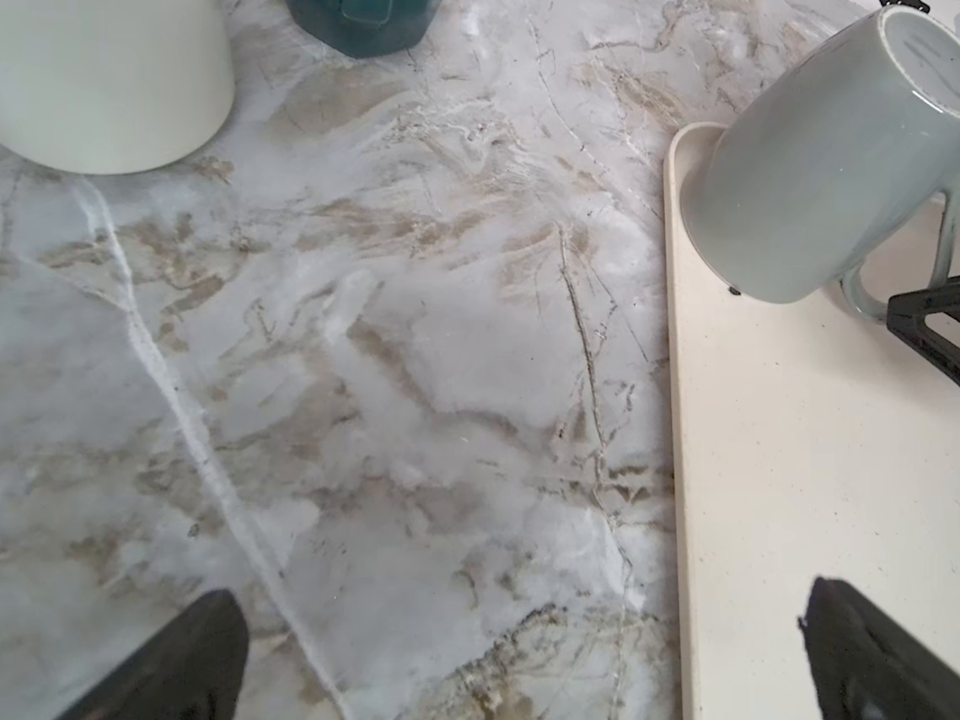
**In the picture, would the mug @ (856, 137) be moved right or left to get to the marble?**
left

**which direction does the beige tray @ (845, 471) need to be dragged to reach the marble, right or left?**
left

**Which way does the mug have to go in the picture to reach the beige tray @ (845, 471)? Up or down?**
down

